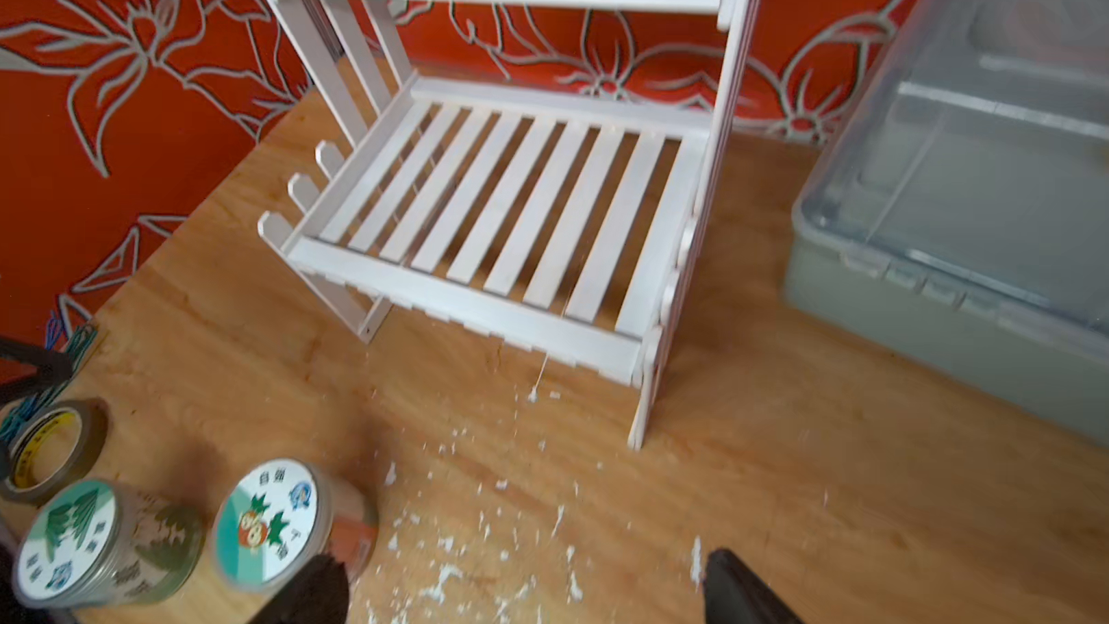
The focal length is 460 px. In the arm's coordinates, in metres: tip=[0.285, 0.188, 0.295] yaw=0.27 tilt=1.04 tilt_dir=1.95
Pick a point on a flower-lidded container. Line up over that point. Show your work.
Flower-lidded container: at (112, 546)
Where the gripper would land: (597, 615)
Error right in the picture ≈ -0.346 m
Error up in the picture ≈ 0.039 m
Picture right, in the arm's axes = (cos(yaw), sin(yaw)) = (cos(0.27), sin(0.27)) = (0.964, 0.267)
Picture up, in the arm's axes = (-sin(yaw), cos(yaw)) = (-0.267, 0.964)
Move = error right × picture right + error up × picture up = -0.346 × (0.964, 0.267) + 0.039 × (-0.267, 0.964) = (-0.344, -0.055) m
New position = tip + move = (0.285, 0.188) + (-0.344, -0.055) = (-0.059, 0.133) m
Length of the move = √((-0.344)² + (-0.055)²) = 0.348 m
Lined up already (within 0.02 m)? 0.348 ≥ 0.02, so no
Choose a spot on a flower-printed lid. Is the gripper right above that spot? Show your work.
Flower-printed lid: at (268, 515)
Where the gripper would land: (597, 615)
Error right in the picture ≈ -0.217 m
Error up in the picture ≈ 0.054 m
Picture right, in the arm's axes = (cos(yaw), sin(yaw)) = (cos(0.27), sin(0.27)) = (0.964, 0.267)
Picture up, in the arm's axes = (-sin(yaw), cos(yaw)) = (-0.267, 0.964)
Move = error right × picture right + error up × picture up = -0.217 × (0.964, 0.267) + 0.054 × (-0.267, 0.964) = (-0.224, -0.006) m
New position = tip + move = (0.285, 0.188) + (-0.224, -0.006) = (0.061, 0.182) m
Length of the move = √((-0.224)² + (-0.006)²) = 0.224 m
Lined up (within 0.02 m)? 0.224 ≥ 0.02, so no
